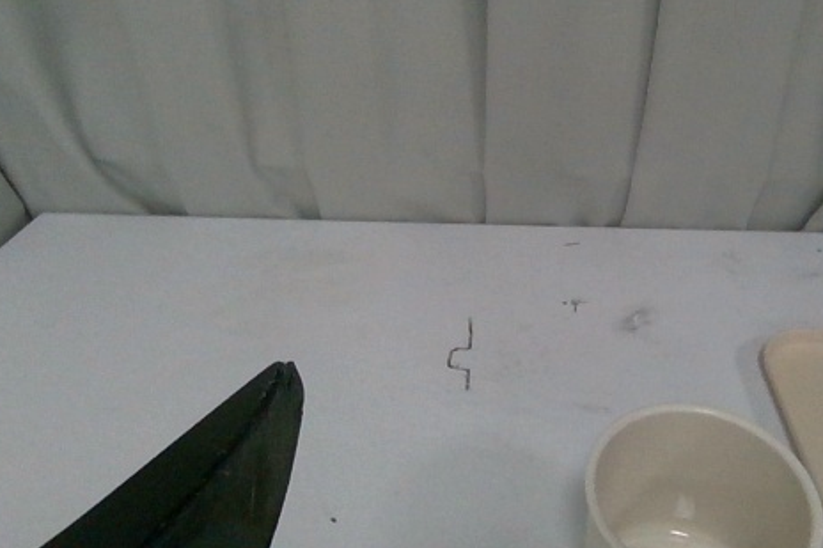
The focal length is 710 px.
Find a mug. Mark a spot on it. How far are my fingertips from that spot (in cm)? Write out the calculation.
Where the fingertips would meet: pixel (574, 368), depth ≈ 10.2 cm
Mug: pixel (697, 531), depth ≈ 36.5 cm
Ahead = object depth - fingertip depth = 36.5 - 10.2 = 26.3 cm
Right of the fingertips ≈ 8.8 cm
Down from the fingertips ≈ 14.0 cm
Total distance = √(ahead² + right² + down²) = √(26.3² + 8.8² + 14.0²) = 31.1 cm
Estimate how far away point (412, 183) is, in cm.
59.1
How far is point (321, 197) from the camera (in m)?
0.60
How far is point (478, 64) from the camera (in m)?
0.52
